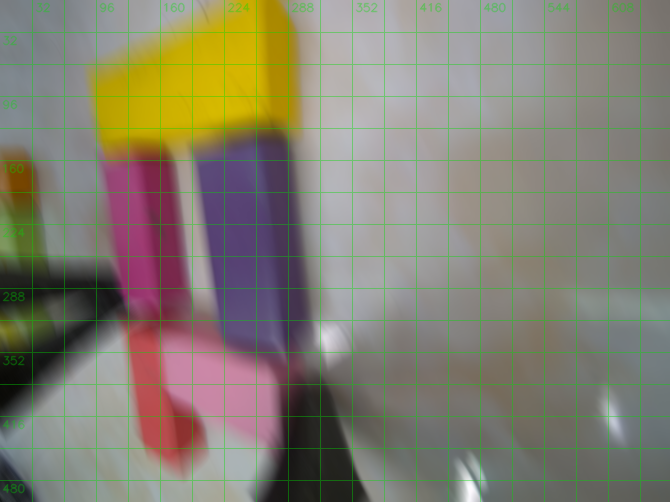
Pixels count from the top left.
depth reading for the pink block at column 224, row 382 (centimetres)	9.8
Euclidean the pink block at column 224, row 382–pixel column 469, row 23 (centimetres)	12.0
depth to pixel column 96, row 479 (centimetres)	21.0
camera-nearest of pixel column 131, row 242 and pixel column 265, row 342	pixel column 265, row 342
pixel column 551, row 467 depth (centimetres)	7.4
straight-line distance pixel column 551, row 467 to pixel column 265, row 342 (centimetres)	7.9
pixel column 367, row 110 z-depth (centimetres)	7.8
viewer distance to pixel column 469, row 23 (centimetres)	6.5
